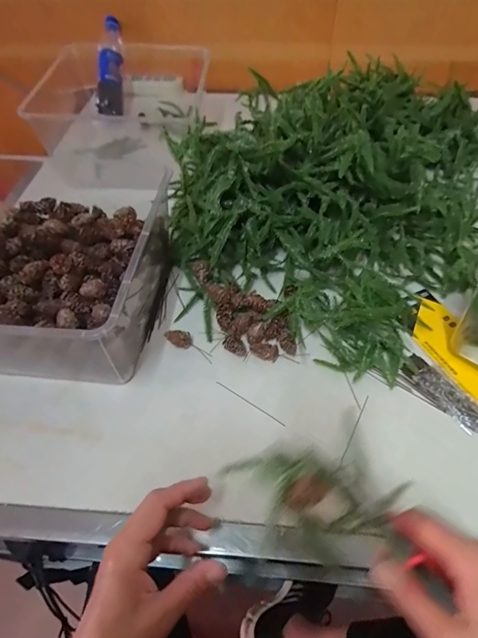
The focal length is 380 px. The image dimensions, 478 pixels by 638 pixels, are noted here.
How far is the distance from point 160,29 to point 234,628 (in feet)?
4.317

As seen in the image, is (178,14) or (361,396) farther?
(178,14)

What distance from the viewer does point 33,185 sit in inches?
29.04

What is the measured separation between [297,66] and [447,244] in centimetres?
69.5

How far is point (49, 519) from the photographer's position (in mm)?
390

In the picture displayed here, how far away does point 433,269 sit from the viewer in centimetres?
58.9

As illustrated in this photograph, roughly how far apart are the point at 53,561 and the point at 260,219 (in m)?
0.578

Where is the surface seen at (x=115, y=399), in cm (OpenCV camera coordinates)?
(-15.4, 10.1, 47.1)

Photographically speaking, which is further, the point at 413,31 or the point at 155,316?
the point at 413,31

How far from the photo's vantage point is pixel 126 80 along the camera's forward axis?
3.037 feet

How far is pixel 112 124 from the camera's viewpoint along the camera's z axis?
81.7 centimetres

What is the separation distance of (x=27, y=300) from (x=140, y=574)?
0.347 metres

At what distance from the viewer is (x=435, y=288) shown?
56.5cm

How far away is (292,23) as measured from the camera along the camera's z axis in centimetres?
89.1

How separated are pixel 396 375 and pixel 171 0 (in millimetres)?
913

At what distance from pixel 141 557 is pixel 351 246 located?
45.7 centimetres

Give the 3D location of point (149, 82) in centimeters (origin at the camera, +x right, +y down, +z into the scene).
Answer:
(-22.8, -60.4, 96.3)

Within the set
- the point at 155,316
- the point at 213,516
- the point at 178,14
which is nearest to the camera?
the point at 213,516

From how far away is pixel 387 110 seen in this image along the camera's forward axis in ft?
2.194

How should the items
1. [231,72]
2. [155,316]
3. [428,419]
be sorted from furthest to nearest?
[231,72] > [155,316] > [428,419]

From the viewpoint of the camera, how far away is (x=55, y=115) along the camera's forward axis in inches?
29.82

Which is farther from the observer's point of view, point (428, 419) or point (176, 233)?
point (176, 233)

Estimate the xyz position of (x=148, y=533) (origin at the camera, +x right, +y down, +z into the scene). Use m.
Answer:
(-0.068, 0.161, 0.283)
